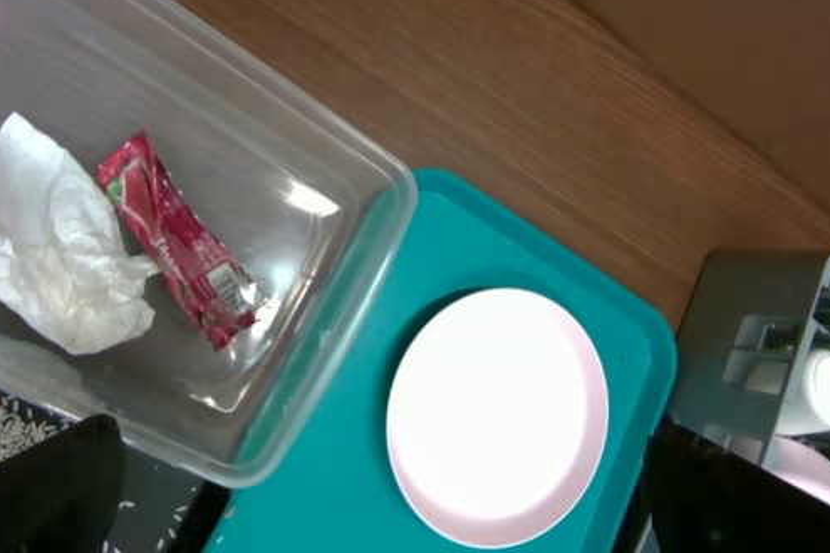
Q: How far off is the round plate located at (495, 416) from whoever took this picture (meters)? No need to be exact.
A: Depth: 0.41 m.
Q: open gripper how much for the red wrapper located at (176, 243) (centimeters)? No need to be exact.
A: 3 cm or so.
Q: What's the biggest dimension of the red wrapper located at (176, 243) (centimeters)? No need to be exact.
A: Roughly 13 cm at its longest.
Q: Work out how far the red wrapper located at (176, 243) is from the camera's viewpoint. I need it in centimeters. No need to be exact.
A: Around 32 cm.
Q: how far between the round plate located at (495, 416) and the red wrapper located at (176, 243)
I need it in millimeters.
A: That's roughly 261 mm.
